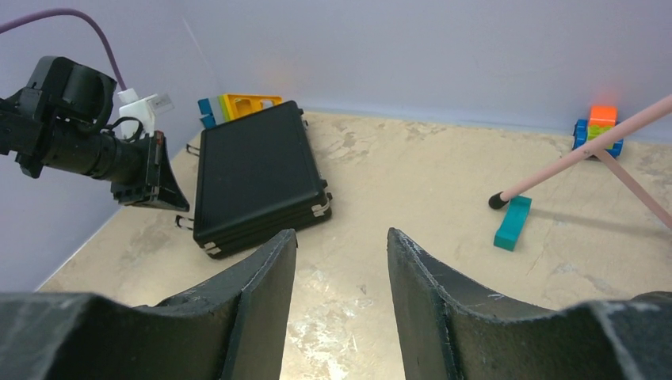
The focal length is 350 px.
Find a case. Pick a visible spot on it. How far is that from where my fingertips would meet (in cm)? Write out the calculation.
Where the fingertips would meet: at (337, 255), depth ~ 14.8 cm
Case: at (262, 195), depth ~ 53.2 cm
Forward = object depth - fingertip depth = 53.2 - 14.8 = 38.4 cm
Right of the fingertips ~ -12.1 cm
Down from the fingertips ~ -2.4 cm
Straight-line distance = sqrt(forward**2 + right**2 + down**2) = sqrt(38.4**2 + (-12.1)**2 + (-2.4)**2) = 40.3 cm
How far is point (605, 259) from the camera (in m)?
0.403
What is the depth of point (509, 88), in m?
0.573
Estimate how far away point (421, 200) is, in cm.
53.0
